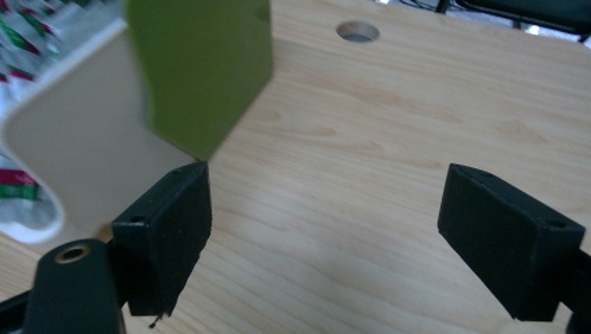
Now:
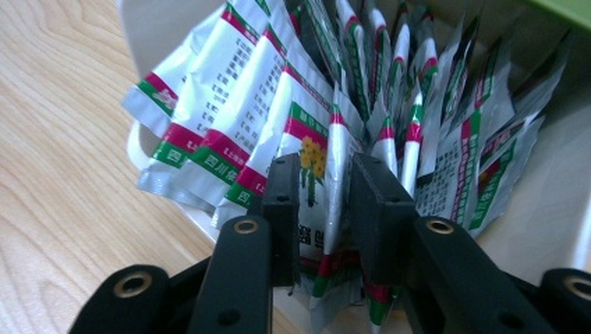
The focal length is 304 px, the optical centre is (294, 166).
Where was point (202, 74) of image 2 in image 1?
out of view
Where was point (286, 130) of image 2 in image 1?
out of view
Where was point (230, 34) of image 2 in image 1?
out of view
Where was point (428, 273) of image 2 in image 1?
on the gripper
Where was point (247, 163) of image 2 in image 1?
out of view
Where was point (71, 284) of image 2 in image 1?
out of view
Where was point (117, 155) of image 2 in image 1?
out of view
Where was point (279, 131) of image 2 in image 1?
out of view
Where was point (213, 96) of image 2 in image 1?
out of view
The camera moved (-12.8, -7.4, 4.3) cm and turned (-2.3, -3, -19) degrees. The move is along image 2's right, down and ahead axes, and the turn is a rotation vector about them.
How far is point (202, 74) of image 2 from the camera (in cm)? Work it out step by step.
Same point in image 1: out of view, so can't triangulate
Estimated depth ≈ 10.9 cm
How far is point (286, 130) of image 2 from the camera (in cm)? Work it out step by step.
Same point in image 1: out of view, so can't triangulate
Estimated depth ≈ 11.7 cm
